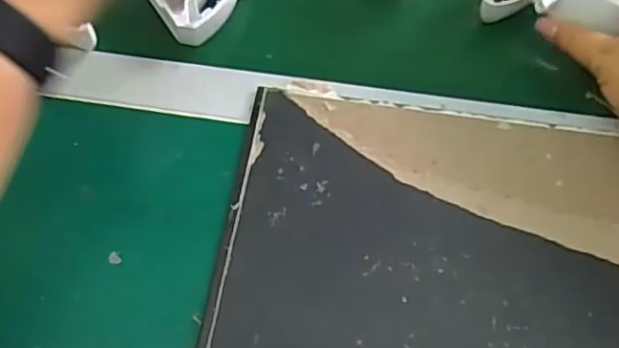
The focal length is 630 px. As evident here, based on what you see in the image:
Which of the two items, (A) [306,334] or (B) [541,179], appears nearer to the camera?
(A) [306,334]

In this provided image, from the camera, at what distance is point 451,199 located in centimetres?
38.5

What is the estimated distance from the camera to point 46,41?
30.9 cm

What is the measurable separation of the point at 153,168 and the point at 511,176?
0.221 m

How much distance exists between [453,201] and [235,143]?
0.142 m

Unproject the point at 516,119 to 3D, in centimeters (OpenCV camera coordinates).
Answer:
(13.2, -3.5, 41.2)

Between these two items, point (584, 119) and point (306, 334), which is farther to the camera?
point (584, 119)

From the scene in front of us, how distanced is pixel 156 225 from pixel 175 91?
8.7 cm

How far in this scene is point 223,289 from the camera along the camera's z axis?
0.358 meters

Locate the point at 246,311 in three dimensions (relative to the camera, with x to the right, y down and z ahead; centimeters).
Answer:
(-3.6, 7.8, 35.2)

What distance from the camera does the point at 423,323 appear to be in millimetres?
351

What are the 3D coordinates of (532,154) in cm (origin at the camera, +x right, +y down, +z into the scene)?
(13.8, -1.2, 39.9)

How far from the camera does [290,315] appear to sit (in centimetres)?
35.1

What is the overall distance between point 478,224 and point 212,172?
16.7 centimetres

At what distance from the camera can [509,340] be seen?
0.348 m

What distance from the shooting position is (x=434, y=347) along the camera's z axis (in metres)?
0.345

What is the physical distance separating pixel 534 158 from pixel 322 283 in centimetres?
15.5

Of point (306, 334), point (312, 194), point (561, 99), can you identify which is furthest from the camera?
point (561, 99)

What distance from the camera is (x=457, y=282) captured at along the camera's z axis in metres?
0.363

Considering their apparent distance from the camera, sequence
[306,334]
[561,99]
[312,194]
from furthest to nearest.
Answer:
[561,99], [312,194], [306,334]

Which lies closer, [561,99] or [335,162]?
[335,162]

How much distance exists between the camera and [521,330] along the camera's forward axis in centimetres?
35.1

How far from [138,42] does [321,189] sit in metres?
0.187
